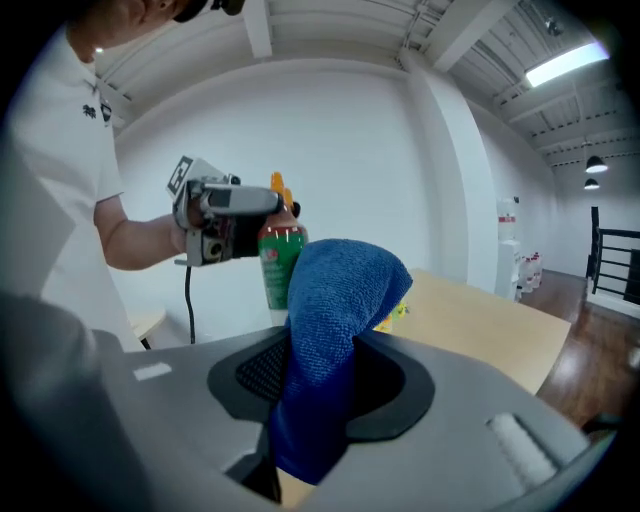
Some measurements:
range to the blue cloth near [327, 340]:
80 mm
additional distance the point at [424, 237] beyond the bottle near [279, 250]:
904 mm
the point at [274, 295]-to-point at [282, 160] depth gap:
760 mm
the point at [413, 257] vs the point at [389, 322] nearer camera:
the point at [389, 322]
closer to viewer the point at [201, 196] vs the point at [403, 257]:
the point at [201, 196]
